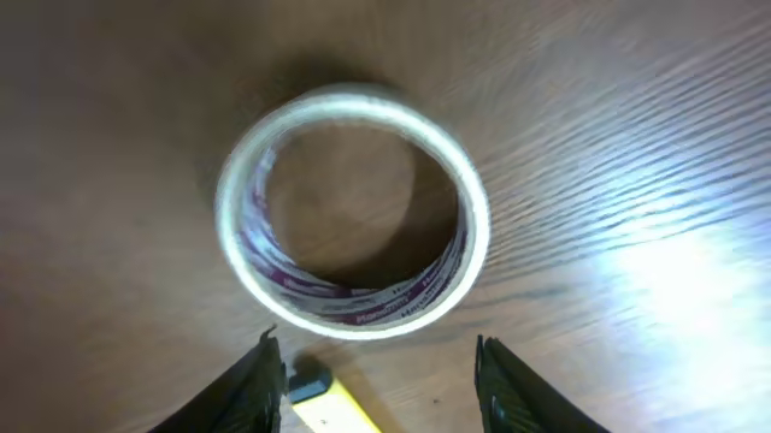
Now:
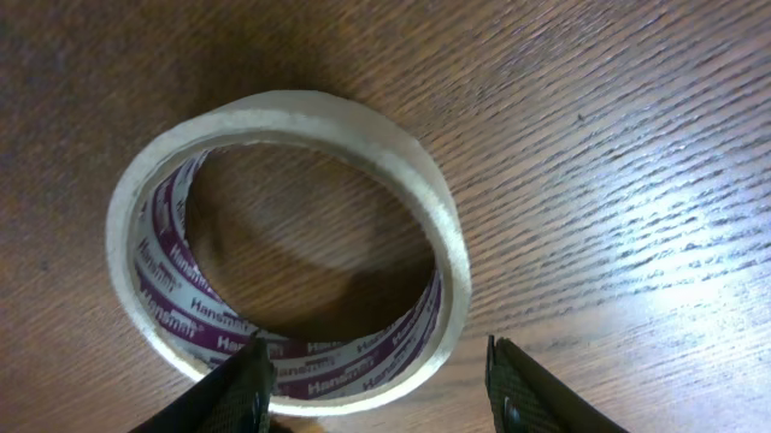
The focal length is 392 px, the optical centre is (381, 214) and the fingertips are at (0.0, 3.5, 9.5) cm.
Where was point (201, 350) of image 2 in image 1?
[276, 285]
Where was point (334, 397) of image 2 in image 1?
[378, 323]
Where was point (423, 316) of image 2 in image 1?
[448, 263]
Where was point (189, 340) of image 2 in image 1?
[268, 278]
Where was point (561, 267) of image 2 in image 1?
[555, 227]
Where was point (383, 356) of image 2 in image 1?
[415, 294]
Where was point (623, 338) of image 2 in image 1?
[600, 287]
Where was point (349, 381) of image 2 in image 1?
[390, 313]
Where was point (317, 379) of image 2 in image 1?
[363, 312]
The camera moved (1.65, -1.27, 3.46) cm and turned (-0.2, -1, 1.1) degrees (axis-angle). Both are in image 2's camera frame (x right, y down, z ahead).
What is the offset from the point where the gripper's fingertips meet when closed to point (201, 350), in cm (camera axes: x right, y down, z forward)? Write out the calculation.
Same point in image 1: (276, 285)
Lens distortion: small
Without the rotation = (276, 285) rotated by (0.2, 1, -1.1) degrees = (285, 285)
Shift in x = 285 - 201 = 84 px
Pixels from centre = 285 - 381 = -96 px
Depth = (focal length * move right - pixels from centre * move ahead) / shift = (392 * 1.65 - (-96) * 3.46) / 84 = (646.8 - (-332.16)) / 84 = 978.96 / 84 = 11.7 cm
Right of the camera = (x - centre x) * depth / focal length = (201 - 381) * 11.7 / 392 = -5.4 cm
Down from the camera = (y - centre y) * depth / focal length = (350 - 214) * 11.7 / 392 = 4.1 cm
From the fingertips = (right, down, depth) - fingertips = (-5.4, 4.1, 11.7) - (0.0, 3.5, 9.5) = (-5.4, 0.6, 2.2) cm
Is that point where the fingertips would close? no
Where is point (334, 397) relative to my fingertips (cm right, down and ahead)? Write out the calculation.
Same point in image 1: (378, 323)
Lens distortion: small
Without the rotation = (378, 323) rotated by (0.2, 1, -1.1) degrees = (387, 322)
Shift in y = 322 - 397 = -75 px
Pixels from centre = 322 - 214 = 108 px
Depth = (focal length * move down - pixels from centre * move ahead) / shift = (392 * (-1.27) - 108 * 3.46) / (-75) = (-497.84 - 373.68) / (-75) = -871.52 / (-75) = 11.6 cm
Right of the camera = (x - centre x) * depth / focal length = (334 - 381) * 11.6 / 392 = -1.4 cm
Down from the camera = (y - centre y) * depth / focal length = (397 - 214) * 11.6 / 392 = 5.4 cm
From the fingertips = (right, down, depth) - fingertips = (-1.4, 5.4, 11.6) - (0.0, 3.5, 9.5) = (-1.4, 1.9, 2.1) cm
Is that point where the fingertips would close? no
